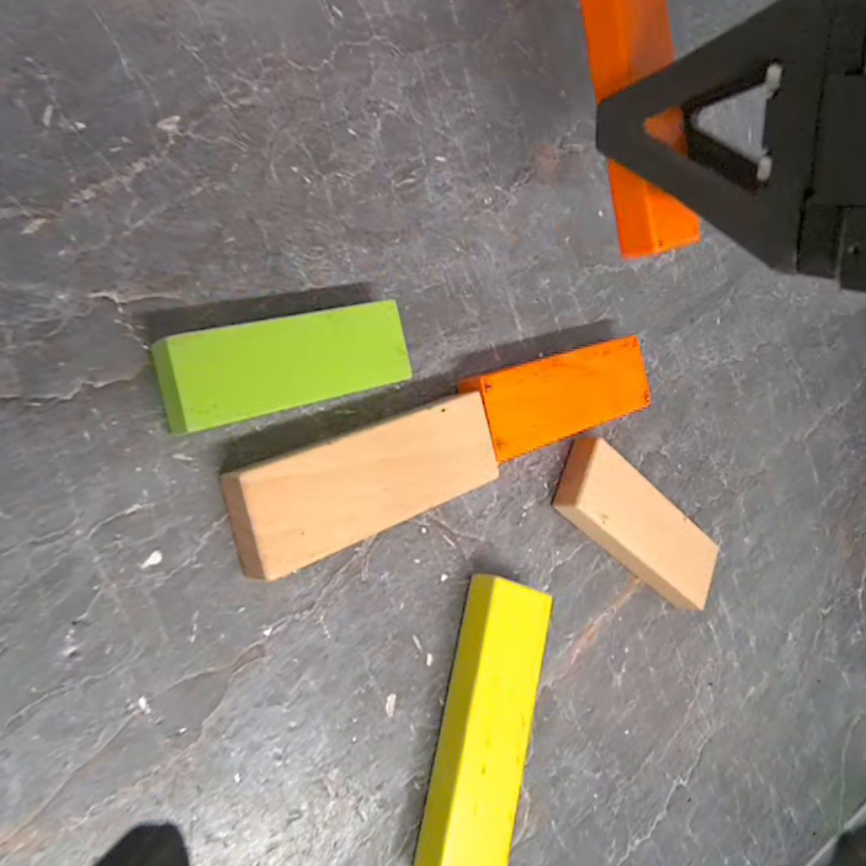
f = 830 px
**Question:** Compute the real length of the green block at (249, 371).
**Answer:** about 7.6 cm

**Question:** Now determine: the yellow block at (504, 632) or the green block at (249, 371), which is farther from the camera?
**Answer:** the yellow block

